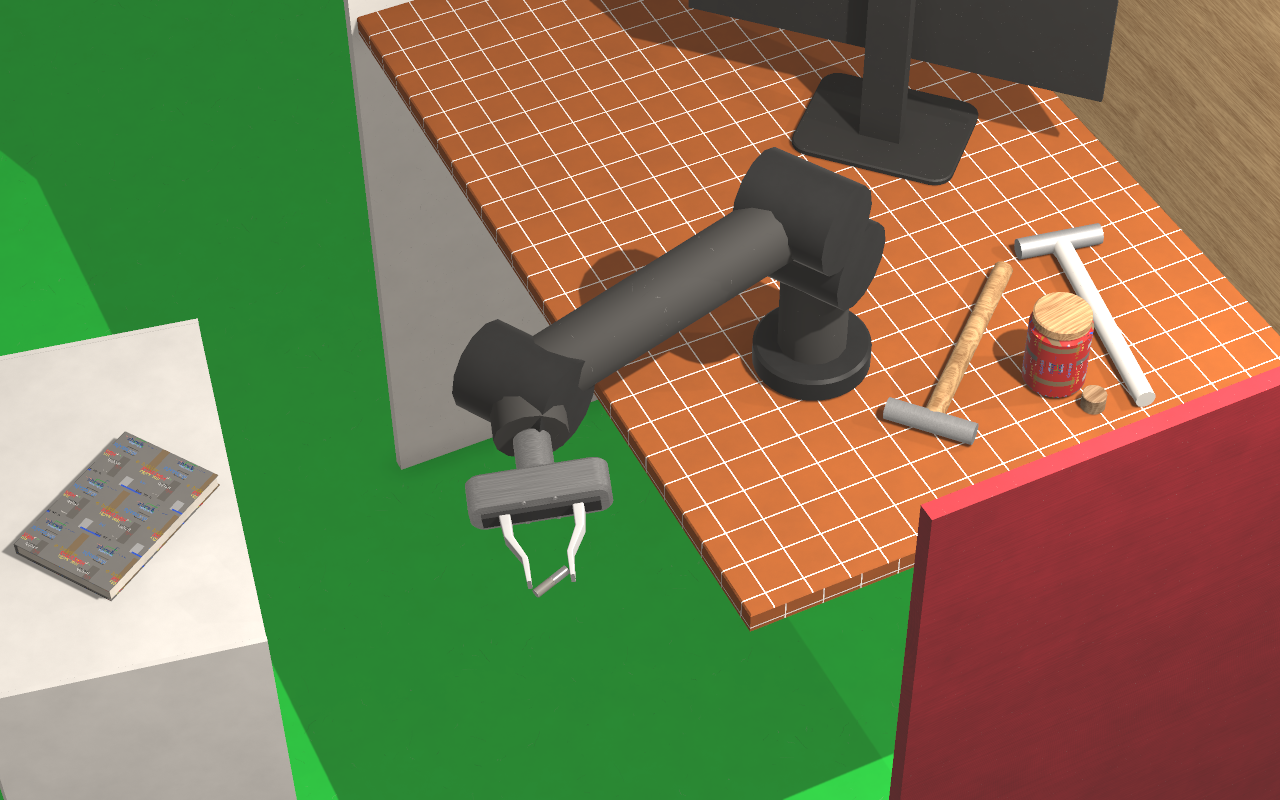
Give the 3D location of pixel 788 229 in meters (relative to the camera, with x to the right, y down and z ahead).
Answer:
(0.165, -0.190, 2.873)

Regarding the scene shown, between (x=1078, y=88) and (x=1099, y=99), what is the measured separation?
0.030 meters

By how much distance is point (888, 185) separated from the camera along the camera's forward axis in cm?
336.1

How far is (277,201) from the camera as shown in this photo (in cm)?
475.3

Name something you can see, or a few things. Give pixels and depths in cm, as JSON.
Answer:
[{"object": "jar", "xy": [1058, 344], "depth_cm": 302.7}]

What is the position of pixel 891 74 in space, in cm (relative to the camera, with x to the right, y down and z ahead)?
(32.4, -41.9, 332.4)

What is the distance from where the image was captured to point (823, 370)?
3.084 metres

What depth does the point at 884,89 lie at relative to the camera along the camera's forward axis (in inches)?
131.71

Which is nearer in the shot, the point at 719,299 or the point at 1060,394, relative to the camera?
the point at 719,299

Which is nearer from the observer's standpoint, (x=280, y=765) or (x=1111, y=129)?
(x=280, y=765)

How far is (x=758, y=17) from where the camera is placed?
3.373 meters

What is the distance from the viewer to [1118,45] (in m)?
3.963

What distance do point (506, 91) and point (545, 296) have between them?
15.84 inches

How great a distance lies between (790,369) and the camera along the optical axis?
3.086 meters

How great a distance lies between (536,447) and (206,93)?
2.356 m

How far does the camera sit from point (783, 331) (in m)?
3.080

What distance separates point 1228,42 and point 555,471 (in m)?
1.416
